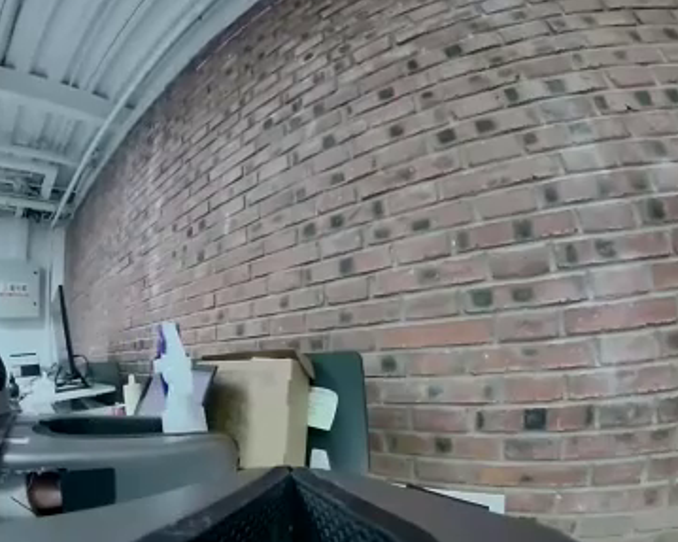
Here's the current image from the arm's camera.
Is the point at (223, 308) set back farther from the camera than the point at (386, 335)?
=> yes
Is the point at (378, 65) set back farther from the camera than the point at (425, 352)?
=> yes
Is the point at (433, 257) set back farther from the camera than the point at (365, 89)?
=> no
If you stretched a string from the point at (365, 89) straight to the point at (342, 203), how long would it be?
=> approx. 0.308 m
